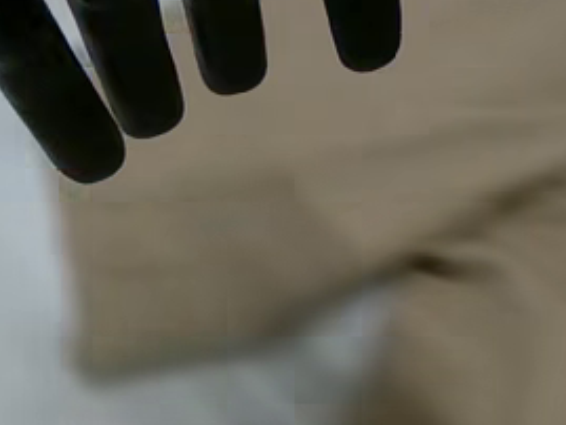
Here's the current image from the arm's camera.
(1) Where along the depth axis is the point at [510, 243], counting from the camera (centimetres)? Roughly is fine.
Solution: Around 28 centimetres
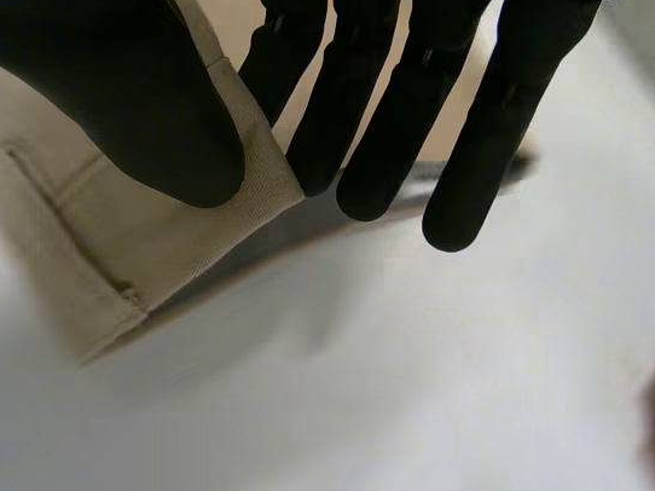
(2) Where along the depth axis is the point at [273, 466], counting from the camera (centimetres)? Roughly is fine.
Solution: Around 19 centimetres
